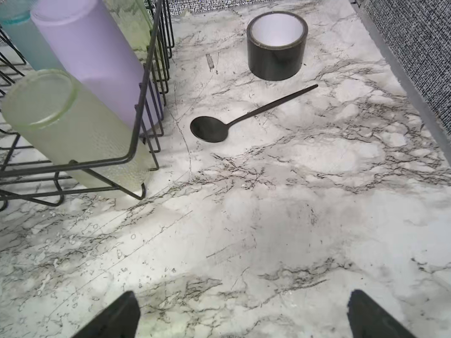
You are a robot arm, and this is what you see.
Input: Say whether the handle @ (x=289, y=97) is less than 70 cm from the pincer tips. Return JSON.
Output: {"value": true}
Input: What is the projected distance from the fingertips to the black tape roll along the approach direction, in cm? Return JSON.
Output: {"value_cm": 30.1}
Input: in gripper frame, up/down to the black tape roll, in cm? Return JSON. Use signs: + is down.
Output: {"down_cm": -10.0}
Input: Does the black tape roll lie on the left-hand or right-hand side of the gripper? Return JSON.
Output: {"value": "right"}
